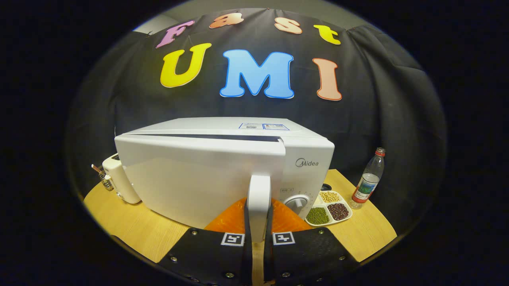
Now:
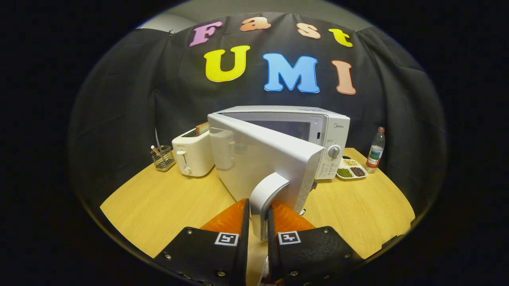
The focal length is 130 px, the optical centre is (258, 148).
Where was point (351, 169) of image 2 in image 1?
[329, 208]
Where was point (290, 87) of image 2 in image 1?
[254, 91]
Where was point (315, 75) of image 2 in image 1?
[289, 76]
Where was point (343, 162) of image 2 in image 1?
[320, 197]
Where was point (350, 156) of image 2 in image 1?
[332, 183]
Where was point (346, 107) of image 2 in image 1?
[328, 116]
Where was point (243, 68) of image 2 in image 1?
[198, 69]
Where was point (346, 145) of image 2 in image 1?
[326, 165]
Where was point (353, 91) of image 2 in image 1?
[338, 96]
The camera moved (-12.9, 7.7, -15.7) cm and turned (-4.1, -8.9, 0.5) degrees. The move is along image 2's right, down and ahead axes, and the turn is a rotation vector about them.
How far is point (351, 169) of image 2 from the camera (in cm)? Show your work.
In image 1: (329, 208)
Lens distortion: too large to triangulate
Depth ≈ 41.8 cm
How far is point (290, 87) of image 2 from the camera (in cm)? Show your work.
In image 1: (254, 91)
Lens distortion: too large to triangulate
Depth ≈ 66.1 cm
